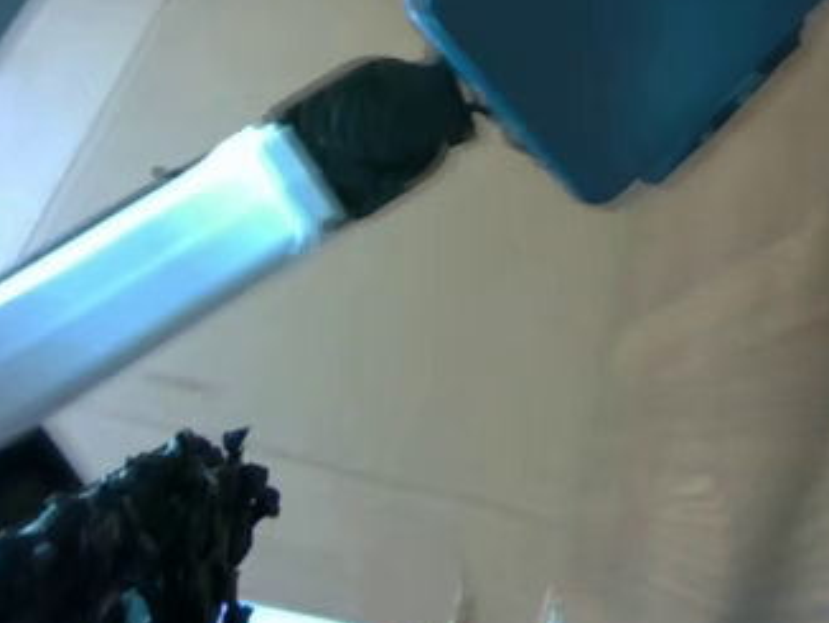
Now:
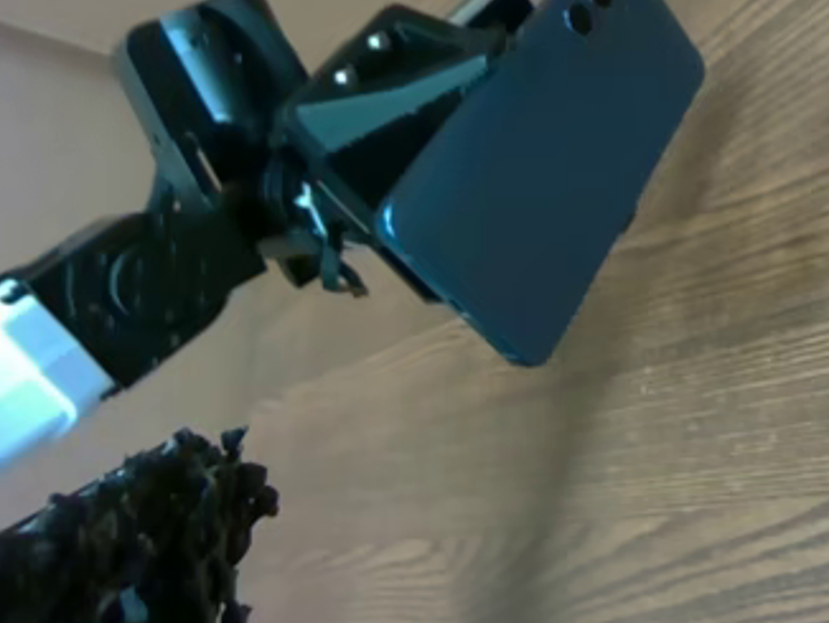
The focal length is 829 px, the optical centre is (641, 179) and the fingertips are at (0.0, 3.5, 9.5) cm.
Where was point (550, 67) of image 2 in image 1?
out of view
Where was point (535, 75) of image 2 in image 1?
out of view
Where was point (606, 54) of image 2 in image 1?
out of view
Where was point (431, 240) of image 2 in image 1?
[464, 28]
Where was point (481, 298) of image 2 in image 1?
[532, 109]
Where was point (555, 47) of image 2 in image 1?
out of view
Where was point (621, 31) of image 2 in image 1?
out of view
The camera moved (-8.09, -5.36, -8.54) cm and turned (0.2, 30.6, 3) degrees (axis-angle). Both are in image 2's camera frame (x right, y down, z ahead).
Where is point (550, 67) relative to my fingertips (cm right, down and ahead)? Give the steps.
Same point in image 1: out of view, so can't triangulate
Estimated depth: about 28.7 cm
Right of the camera = (x - centre x) * depth / focal length = (550 - 641) * 28.7 / 829 = -3.2 cm
Down from the camera = (y - centre y) * depth / focal length = (67 - 179) * 28.7 / 829 = -3.9 cm
Offset = (right, down, depth) - fingertips = (-3.2, -3.9, 28.7) - (0.0, 3.5, 9.5) = (-3.2, -7.4, 19.2) cm
If I closed now, would that point be between the fingertips? no
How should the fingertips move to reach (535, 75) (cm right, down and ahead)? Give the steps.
Same point in image 1: out of view, so can't triangulate
Estimated depth: about 28.2 cm
Right of the camera = (x - centre x) * depth / focal length = (535 - 641) * 28.2 / 829 = -3.6 cm
Down from the camera = (y - centre y) * depth / focal length = (75 - 179) * 28.2 / 829 = -3.5 cm
Offset = (right, down, depth) - fingertips = (-3.6, -3.5, 28.2) - (0.0, 3.5, 9.5) = (-3.6, -7.0, 18.7) cm
If I closed now, would that point be between the fingertips? no
